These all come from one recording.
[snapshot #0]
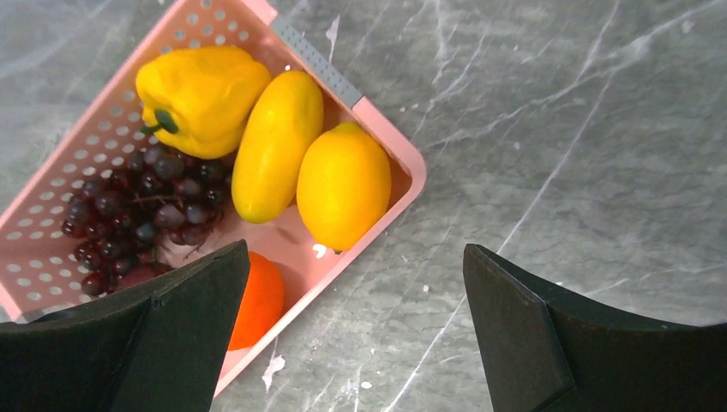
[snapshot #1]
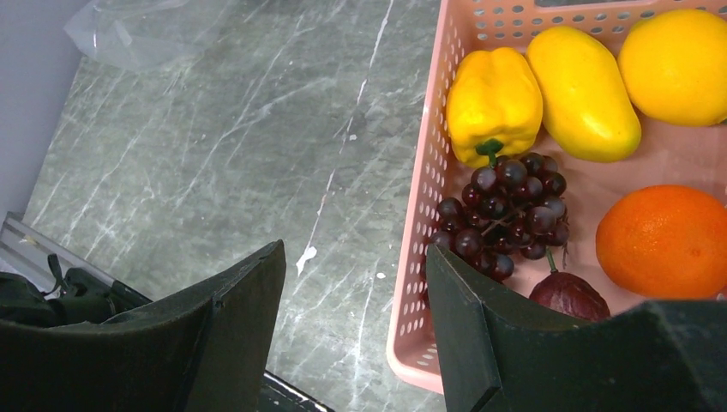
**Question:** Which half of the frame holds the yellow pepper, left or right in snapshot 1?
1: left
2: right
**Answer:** 2

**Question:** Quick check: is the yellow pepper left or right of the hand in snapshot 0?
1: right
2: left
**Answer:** 2

